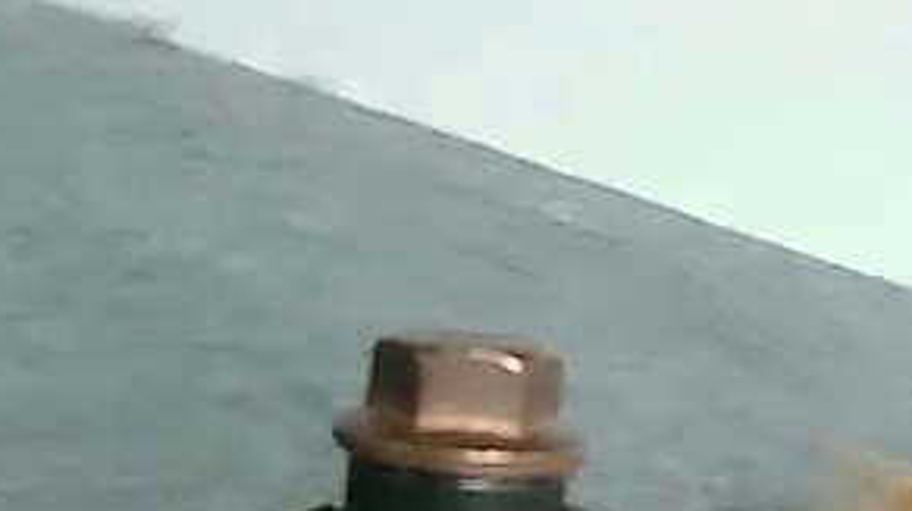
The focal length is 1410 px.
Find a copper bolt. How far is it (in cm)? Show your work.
Pixel: (459, 402)
Endpoints: (364, 396), (557, 415)
Apparent size = sqrt((557 - 364)^2 + (415 - 396)^2) = 194 px
Actual size ≈ 1.7 cm
Depth = focal length * actual size / apparent size = 1410 * 1.7 / 194 = 12.4 cm
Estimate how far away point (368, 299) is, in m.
0.38
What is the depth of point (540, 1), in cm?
44.1
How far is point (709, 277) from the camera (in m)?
0.43
